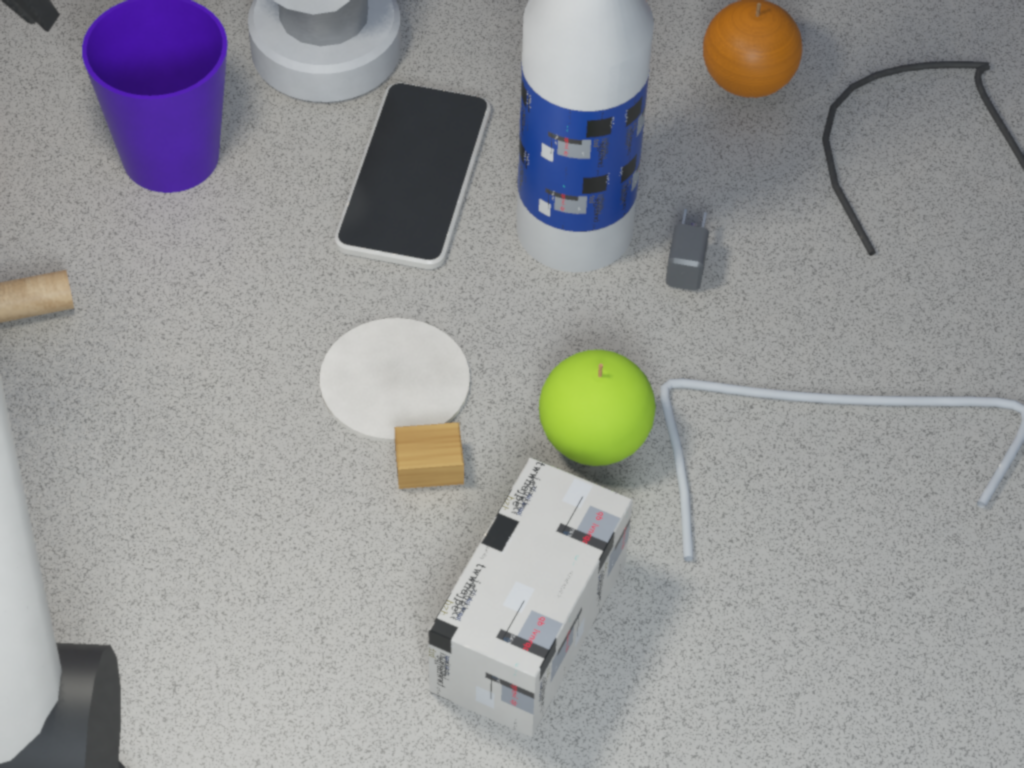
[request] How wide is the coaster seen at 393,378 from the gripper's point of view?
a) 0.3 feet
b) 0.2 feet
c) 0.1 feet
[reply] a
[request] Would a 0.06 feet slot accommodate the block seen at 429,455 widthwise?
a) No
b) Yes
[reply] a
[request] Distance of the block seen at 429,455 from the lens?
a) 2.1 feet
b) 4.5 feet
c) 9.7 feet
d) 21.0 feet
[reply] b
